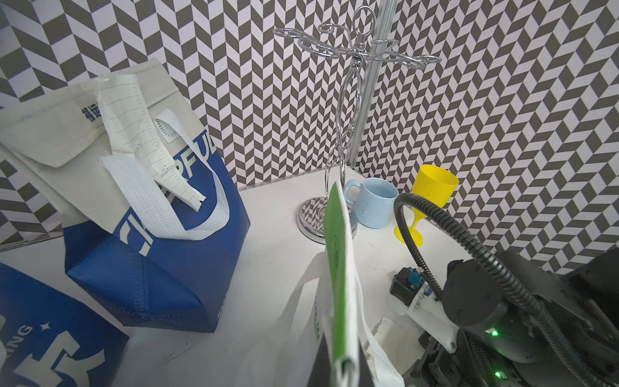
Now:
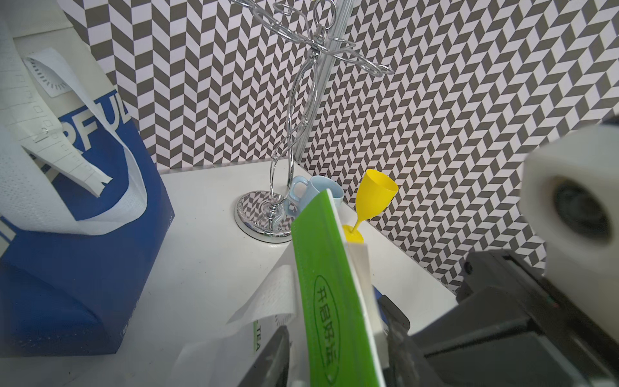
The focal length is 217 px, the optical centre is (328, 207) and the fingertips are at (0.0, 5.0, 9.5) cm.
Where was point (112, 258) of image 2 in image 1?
[208, 257]
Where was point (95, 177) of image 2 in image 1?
[195, 197]
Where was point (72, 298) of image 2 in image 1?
[186, 286]
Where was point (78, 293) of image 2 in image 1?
[189, 283]
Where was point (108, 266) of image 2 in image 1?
[206, 264]
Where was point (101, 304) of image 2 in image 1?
[203, 293]
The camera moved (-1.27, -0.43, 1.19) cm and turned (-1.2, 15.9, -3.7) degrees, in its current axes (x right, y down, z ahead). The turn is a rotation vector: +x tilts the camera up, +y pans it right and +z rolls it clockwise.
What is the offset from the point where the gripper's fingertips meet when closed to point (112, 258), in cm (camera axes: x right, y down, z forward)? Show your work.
In image 1: (208, 257)
Lens distortion: small
Without the rotation = (208, 257) rotated by (1.2, -15.9, 3.7) degrees = (109, 252)
Shift in y = 252 - 258 = -6 px, too small to triangulate
Estimated depth ≈ 22.4 cm
Right of the camera ≈ -22.6 cm
Down from the camera ≈ 4.9 cm
Offset = (right, down, depth) - fingertips = (-22.6, 4.9, 22.4) - (0.0, 5.0, 9.5) = (-22.6, -0.1, 12.9) cm
Between the fingers? no
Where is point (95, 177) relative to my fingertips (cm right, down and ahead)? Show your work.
In image 1: (195, 197)
Lens distortion: small
Without the rotation = (195, 197) rotated by (1.2, -15.9, 3.7) degrees = (93, 176)
Shift in x = 93 - 95 = -2 px, too small to triangulate
Estimated depth ≈ 19.5 cm
Right of the camera ≈ -21.1 cm
Down from the camera ≈ -2.6 cm
Offset = (right, down, depth) - fingertips = (-21.1, -2.6, 19.5) - (0.0, 5.0, 9.5) = (-21.1, -7.6, 10.0) cm
Between the fingers? no
